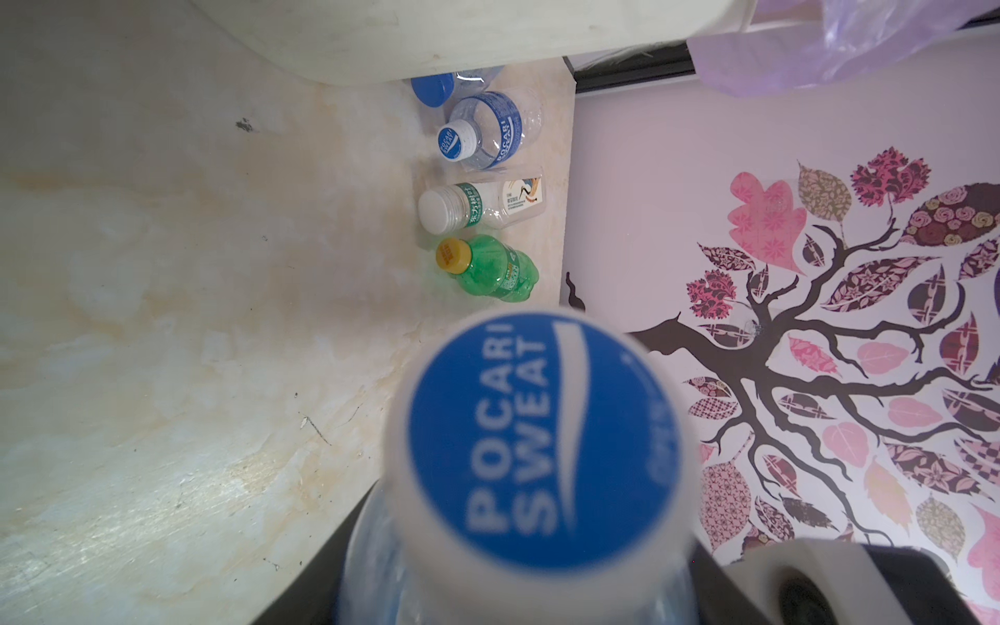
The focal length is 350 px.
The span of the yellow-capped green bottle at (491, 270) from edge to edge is 2.3 in.
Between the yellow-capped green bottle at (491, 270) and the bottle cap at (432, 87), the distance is 6.2 in.
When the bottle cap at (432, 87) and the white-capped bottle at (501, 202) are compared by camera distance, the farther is the white-capped bottle.
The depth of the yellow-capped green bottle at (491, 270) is 14.0 in.
